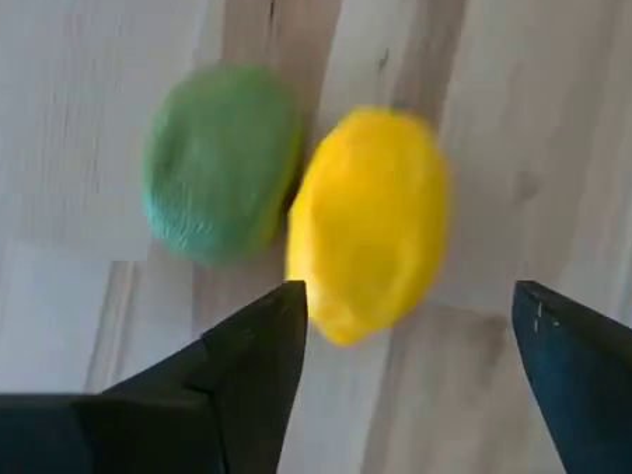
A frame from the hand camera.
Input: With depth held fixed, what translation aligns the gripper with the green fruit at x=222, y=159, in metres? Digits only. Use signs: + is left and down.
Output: [+0.05, -0.03]
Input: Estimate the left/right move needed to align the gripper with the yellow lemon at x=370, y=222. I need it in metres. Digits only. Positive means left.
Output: +0.01
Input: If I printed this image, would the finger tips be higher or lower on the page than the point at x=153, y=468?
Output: higher
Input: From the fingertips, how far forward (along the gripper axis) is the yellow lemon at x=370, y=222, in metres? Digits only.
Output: 0.02
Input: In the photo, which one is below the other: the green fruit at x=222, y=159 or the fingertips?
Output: the fingertips
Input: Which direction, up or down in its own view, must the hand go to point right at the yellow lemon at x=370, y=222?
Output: up
